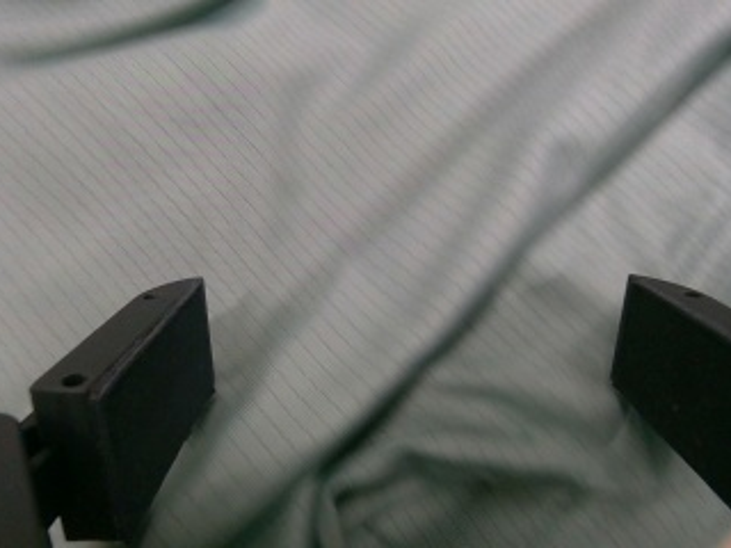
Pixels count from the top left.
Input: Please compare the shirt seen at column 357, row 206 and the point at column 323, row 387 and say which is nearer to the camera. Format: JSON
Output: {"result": "point at column 323, row 387"}
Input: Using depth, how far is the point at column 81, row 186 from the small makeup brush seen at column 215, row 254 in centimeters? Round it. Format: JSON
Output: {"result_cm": null}
